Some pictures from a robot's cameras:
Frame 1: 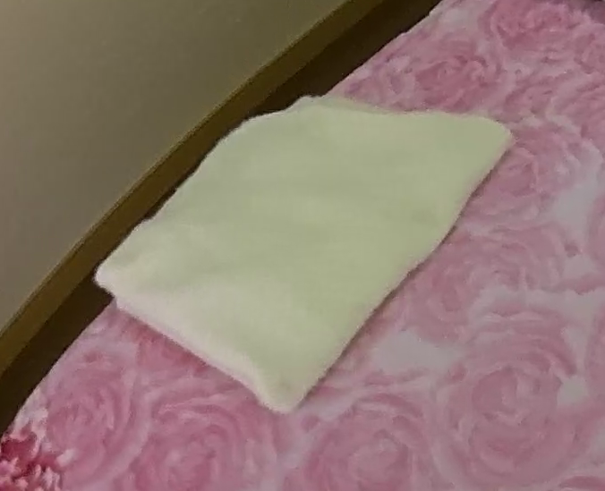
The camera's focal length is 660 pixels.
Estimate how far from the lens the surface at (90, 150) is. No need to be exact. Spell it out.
One hundred thirty-four centimetres
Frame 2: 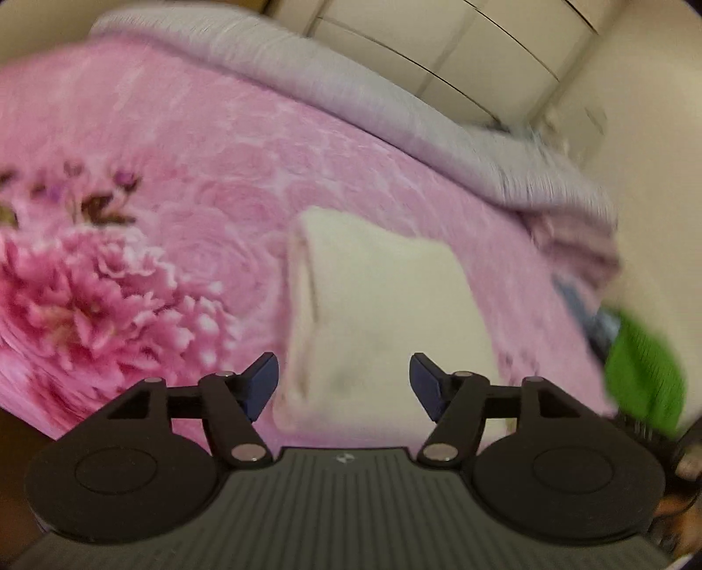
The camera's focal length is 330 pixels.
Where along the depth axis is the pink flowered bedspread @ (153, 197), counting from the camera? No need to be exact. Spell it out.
Thirty centimetres
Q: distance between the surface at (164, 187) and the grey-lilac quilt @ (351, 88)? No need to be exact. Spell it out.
Sixty-one centimetres
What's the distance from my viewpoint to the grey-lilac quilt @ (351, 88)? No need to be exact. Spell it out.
Seventy-four centimetres
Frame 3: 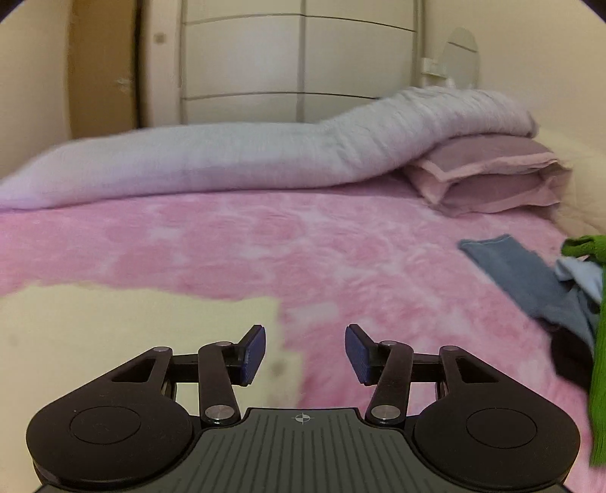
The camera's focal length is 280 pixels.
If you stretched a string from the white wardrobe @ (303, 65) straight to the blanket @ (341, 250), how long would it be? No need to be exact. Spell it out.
One hundred fifty-seven centimetres
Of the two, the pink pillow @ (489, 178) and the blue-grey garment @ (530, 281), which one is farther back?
The pink pillow
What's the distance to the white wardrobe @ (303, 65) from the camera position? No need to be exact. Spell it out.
One hundred forty-two centimetres
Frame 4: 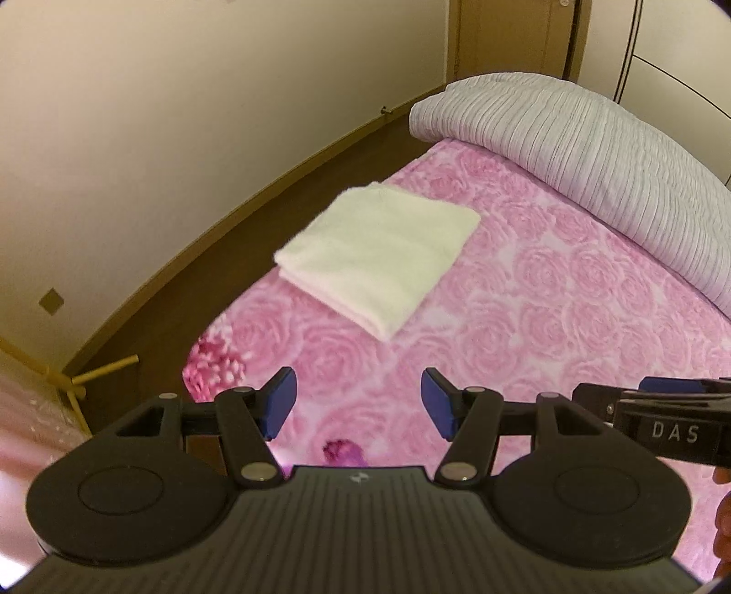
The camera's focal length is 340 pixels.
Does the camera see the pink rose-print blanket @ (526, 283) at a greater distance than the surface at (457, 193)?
Nope
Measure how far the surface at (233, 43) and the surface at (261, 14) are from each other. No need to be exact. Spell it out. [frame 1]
Ten centimetres
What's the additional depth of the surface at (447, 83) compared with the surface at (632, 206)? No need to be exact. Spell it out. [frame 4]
One hundred twenty-six centimetres
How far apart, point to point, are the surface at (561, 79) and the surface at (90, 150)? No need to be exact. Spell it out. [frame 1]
One hundred centimetres
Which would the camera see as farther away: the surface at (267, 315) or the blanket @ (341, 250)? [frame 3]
The blanket @ (341, 250)
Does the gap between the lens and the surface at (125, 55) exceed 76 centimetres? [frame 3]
Yep
